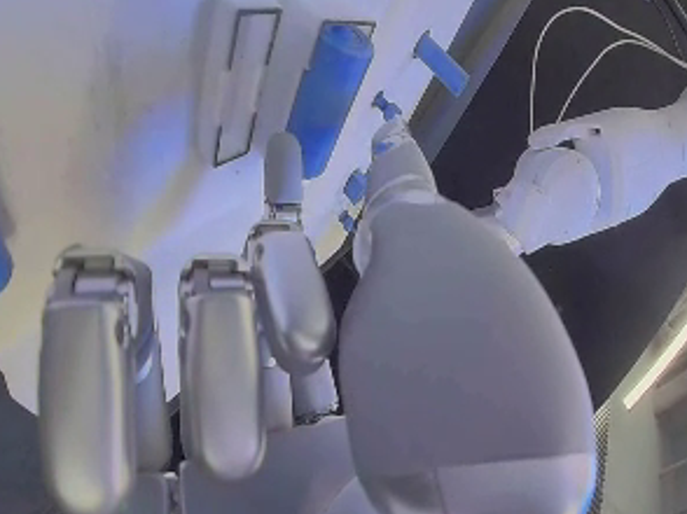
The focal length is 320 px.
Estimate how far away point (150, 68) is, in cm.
8.4
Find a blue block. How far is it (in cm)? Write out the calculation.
Position in the image: (325, 94)
Endpoints: (300, 86), (351, 105)
Size in pixels = √((351 − 300)² + (105 − 86)²) = 54 px
True size ≈ 2.2 cm
Distance = focal length × true size / size in pixels = 320 × 2.2 / 54 = 13.0 cm
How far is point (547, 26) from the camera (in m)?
0.507
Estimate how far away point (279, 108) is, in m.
0.129
